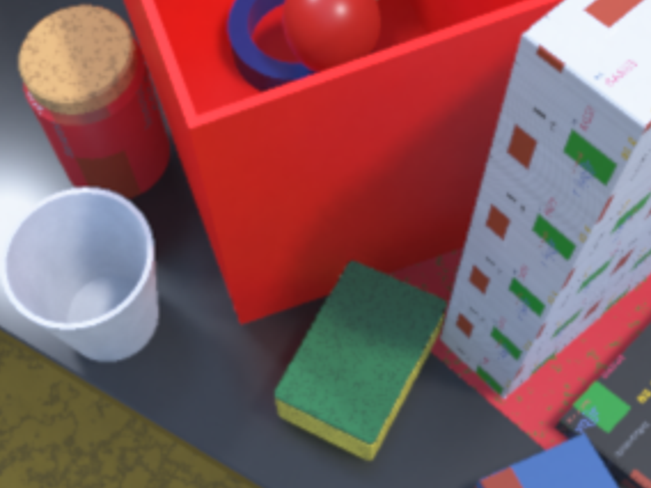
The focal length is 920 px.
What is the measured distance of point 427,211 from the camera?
56.0cm

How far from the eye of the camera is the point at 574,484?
523mm

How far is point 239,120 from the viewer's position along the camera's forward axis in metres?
0.415

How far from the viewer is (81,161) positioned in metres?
0.597

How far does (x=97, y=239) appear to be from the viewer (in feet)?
1.914

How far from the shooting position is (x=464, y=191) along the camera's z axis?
555 mm

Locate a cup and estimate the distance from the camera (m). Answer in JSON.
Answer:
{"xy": [85, 271], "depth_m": 0.604}

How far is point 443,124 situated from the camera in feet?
1.587

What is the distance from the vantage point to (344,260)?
1.887ft

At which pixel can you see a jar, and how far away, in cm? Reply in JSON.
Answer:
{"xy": [95, 101], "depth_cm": 55.0}
